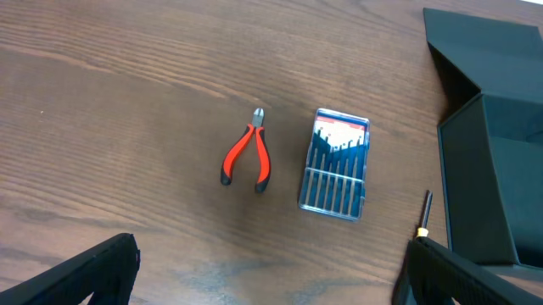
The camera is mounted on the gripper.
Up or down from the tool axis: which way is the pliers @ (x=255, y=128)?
down
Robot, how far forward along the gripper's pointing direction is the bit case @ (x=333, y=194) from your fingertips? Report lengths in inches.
7.6 inches
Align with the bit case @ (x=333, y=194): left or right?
right
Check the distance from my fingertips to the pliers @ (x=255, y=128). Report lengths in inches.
10.2 inches
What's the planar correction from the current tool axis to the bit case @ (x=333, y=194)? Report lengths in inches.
2.7 inches right; 4.3 inches down
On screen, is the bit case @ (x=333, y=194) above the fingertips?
yes
